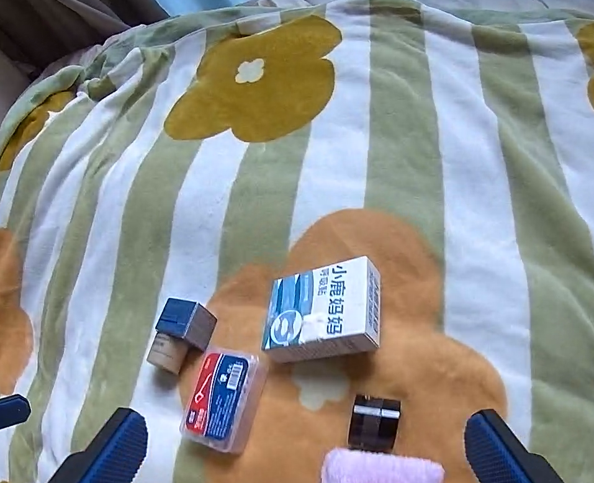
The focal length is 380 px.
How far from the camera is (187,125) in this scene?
0.425 meters

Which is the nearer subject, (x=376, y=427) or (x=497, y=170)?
(x=376, y=427)

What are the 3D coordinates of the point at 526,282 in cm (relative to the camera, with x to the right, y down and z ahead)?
(16.4, 2.4, 23.9)

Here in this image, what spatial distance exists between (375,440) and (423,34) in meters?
0.427

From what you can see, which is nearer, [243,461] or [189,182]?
[243,461]

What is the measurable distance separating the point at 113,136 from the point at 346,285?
0.367m

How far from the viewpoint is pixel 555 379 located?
0.198 metres

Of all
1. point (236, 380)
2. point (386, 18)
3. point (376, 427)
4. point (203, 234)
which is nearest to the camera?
point (376, 427)

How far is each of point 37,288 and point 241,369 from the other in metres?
0.343

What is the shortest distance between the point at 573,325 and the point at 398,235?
0.149 m

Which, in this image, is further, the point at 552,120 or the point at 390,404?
the point at 552,120

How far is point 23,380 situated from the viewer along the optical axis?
36.2 centimetres

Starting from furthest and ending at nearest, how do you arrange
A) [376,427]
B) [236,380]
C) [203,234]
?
[203,234], [236,380], [376,427]

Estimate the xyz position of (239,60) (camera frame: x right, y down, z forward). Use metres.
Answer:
(-0.074, -0.239, 0.457)

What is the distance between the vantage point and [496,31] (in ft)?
1.195

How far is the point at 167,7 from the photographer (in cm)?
61.5

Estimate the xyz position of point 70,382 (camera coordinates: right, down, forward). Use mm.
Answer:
(-238, 137, 328)

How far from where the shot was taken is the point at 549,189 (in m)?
0.267

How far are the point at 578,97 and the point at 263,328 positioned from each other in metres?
0.395

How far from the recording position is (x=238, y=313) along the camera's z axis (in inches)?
12.28

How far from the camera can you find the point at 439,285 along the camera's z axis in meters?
0.260

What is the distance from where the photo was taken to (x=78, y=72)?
51.8cm

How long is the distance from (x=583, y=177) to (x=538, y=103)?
9.3 cm
